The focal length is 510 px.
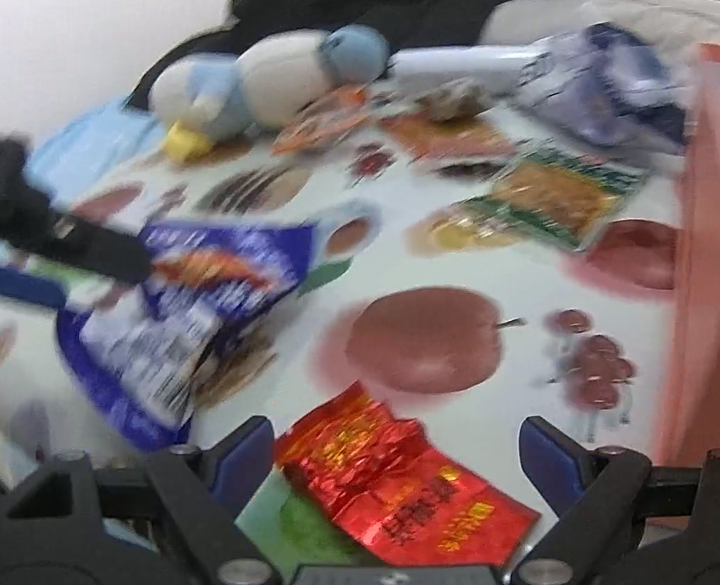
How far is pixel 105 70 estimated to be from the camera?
1.33 metres

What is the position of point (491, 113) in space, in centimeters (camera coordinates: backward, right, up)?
(-50.9, 13.7, 19.2)

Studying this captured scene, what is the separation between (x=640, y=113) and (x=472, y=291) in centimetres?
23.1

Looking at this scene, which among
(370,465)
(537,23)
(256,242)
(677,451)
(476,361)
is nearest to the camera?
(677,451)

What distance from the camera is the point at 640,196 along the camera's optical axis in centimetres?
34.9

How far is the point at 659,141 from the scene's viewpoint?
35.8 centimetres

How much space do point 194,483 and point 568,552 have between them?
0.06 metres

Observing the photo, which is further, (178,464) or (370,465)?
(370,465)

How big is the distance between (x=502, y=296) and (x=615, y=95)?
231 mm

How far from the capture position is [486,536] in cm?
16.6

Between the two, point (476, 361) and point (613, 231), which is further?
point (613, 231)

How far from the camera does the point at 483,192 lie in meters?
0.38

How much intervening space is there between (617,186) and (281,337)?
0.28m

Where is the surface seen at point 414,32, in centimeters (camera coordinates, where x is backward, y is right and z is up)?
(-64.0, 7.0, 35.8)

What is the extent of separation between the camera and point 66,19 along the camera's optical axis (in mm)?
1141

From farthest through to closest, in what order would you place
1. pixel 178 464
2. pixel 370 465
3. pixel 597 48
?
pixel 597 48
pixel 370 465
pixel 178 464

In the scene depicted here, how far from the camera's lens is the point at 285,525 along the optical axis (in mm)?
189

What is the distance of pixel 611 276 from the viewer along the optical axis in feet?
0.93

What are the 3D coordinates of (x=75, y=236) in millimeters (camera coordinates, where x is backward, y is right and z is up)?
(-144, -91, 18)

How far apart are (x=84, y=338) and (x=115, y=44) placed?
4.943ft

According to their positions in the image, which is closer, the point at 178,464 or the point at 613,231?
the point at 178,464

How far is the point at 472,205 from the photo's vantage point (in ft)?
1.21

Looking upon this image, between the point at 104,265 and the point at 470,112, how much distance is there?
1.417 ft
